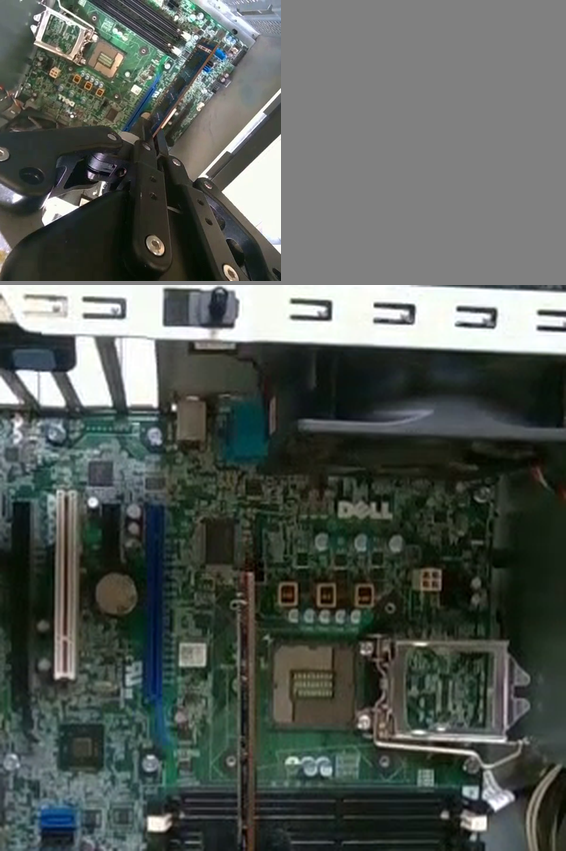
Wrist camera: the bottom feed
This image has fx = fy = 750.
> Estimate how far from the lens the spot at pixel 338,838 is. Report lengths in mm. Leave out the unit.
357
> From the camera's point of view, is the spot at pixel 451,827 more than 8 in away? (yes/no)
yes
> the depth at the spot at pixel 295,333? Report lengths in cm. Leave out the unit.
20.0
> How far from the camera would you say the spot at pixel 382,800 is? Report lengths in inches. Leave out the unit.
14.2
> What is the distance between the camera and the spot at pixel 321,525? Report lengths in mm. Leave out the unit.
363
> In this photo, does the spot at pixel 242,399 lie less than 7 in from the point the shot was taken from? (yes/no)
no
